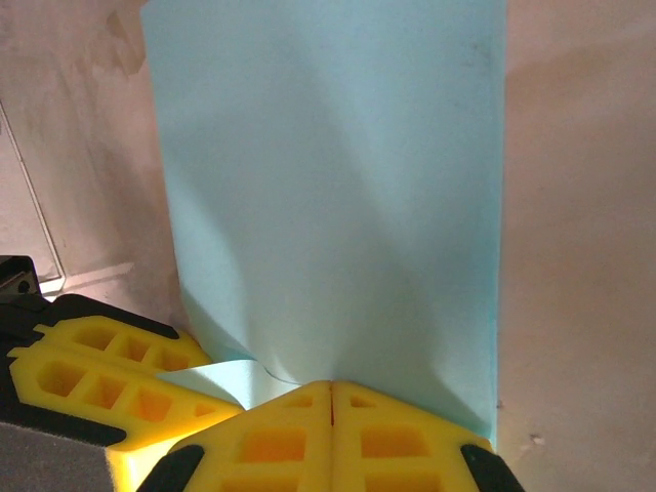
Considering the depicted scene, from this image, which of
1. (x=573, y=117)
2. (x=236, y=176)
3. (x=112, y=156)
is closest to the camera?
(x=573, y=117)

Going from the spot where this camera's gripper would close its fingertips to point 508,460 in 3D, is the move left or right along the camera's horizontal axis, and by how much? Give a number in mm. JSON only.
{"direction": "right", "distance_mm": 30}

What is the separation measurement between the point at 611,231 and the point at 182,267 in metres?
0.114

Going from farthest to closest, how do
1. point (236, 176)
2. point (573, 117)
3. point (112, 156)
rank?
point (112, 156), point (236, 176), point (573, 117)

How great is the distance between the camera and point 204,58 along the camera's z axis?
0.322 ft

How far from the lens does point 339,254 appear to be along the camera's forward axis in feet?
0.270

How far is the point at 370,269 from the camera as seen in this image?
0.078 meters

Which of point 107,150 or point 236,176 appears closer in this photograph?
point 236,176

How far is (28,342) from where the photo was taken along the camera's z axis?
4.33 inches

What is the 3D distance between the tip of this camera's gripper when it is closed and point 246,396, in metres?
0.036

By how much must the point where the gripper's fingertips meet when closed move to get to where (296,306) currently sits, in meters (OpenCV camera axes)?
(-0.008, -0.022, 0.002)

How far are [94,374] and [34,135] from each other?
0.175 m

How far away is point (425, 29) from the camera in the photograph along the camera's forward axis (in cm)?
6.0

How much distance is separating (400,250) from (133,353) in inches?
3.92

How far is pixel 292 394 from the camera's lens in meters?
0.082

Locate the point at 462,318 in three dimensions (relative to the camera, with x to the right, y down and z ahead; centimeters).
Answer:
(2.3, 1.1, 6.7)

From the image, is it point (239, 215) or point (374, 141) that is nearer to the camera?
point (374, 141)

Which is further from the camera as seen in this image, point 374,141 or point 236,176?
point 236,176

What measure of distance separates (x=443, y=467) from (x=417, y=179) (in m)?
0.044

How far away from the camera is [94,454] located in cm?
9.2

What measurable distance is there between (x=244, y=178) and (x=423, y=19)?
54 millimetres

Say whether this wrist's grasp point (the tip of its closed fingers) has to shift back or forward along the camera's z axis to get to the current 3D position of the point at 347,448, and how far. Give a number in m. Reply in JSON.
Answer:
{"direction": "back", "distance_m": 0.030}

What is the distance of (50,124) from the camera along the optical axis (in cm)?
19.5

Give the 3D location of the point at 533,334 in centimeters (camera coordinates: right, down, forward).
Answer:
(3.1, 1.3, 6.0)

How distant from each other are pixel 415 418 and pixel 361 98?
5.8cm

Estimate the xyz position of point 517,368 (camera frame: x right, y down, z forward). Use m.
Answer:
(0.030, 0.019, 0.063)

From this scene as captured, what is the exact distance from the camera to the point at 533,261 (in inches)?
2.28
